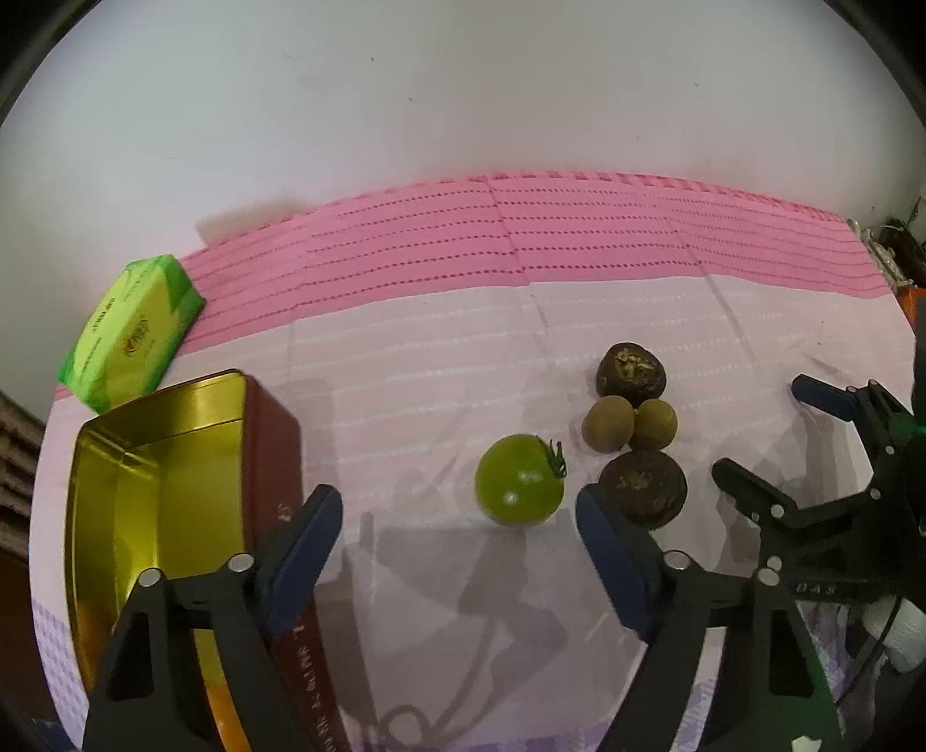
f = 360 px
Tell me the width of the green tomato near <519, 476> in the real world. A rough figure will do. ~4 centimetres.
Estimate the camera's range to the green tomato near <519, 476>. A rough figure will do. ~13 centimetres.
